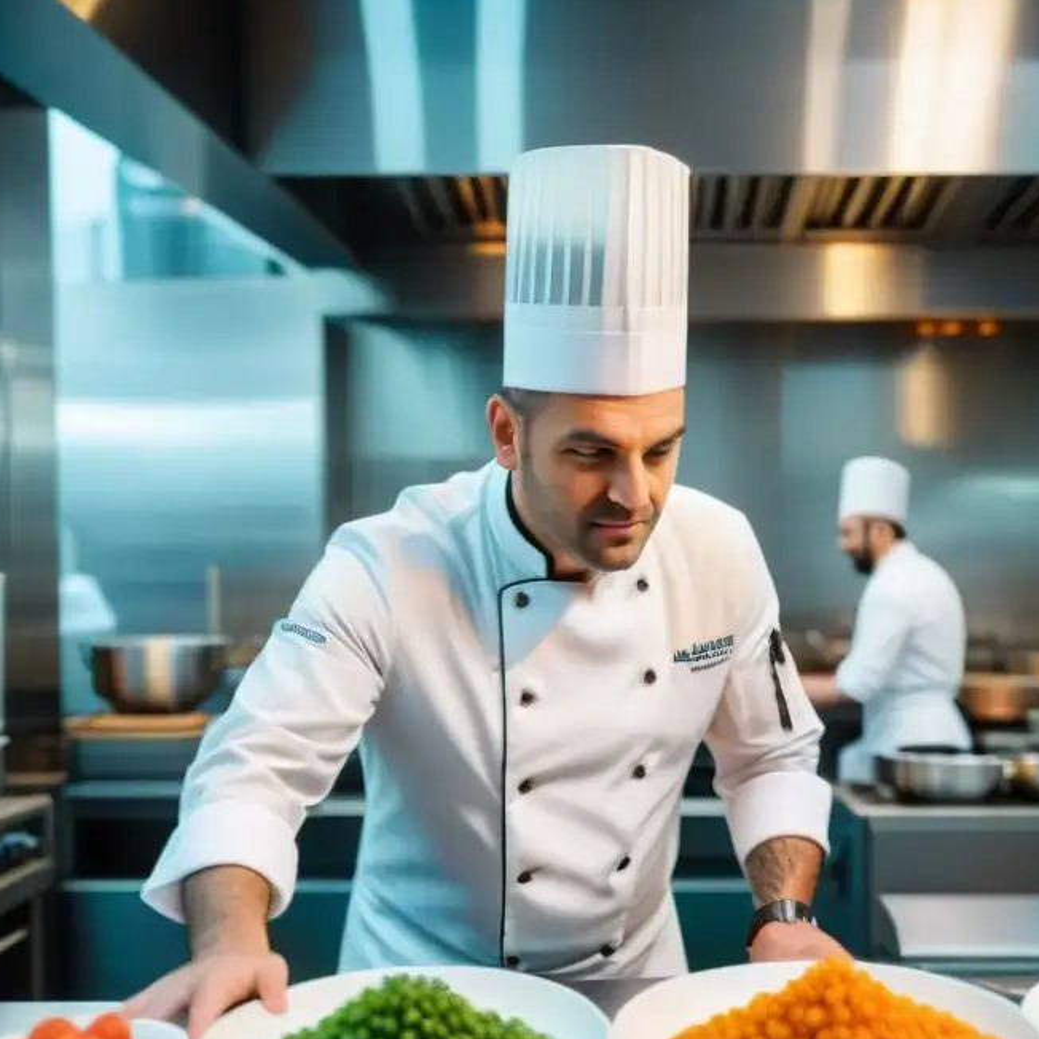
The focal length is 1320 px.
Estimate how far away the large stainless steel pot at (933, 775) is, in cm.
302.9
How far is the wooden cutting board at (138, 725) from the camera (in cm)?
363.7
